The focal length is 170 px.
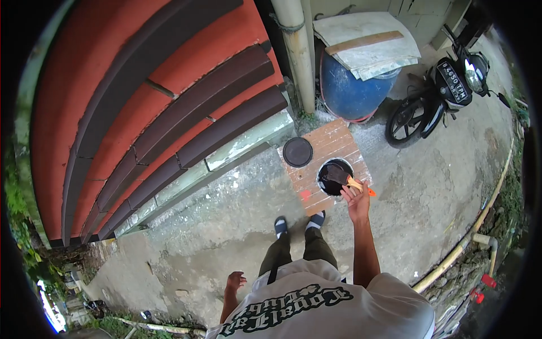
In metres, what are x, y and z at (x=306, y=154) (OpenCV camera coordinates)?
(0.205, -0.093, 0.999)

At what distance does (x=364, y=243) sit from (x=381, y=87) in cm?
78.2

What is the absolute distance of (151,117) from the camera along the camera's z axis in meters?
0.487

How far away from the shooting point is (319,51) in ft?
2.921

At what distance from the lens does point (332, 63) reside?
76.0 centimetres

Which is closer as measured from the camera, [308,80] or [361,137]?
[308,80]

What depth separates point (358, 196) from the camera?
0.582 meters

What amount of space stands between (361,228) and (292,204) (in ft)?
3.249

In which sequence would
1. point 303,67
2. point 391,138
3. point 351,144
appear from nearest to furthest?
point 303,67 < point 351,144 < point 391,138

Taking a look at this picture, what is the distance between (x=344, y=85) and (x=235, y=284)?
1112mm

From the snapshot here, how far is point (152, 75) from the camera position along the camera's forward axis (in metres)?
0.283

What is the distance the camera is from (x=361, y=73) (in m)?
0.595

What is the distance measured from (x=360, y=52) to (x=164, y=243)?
102.75 inches

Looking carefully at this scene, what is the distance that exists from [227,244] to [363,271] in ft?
4.761

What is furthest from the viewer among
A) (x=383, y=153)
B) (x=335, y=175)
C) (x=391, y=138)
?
(x=383, y=153)

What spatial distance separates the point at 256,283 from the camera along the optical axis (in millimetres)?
549

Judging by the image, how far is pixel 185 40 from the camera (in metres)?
0.250

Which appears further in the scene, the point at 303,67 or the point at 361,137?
the point at 361,137

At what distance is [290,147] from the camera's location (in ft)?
3.350

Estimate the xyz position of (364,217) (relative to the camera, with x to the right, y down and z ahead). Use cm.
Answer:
(31.0, 15.7, 50.2)

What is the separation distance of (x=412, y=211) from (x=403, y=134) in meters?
0.747

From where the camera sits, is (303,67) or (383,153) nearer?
(303,67)

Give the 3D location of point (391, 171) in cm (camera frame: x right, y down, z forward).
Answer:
(106.7, 0.5, 127.8)
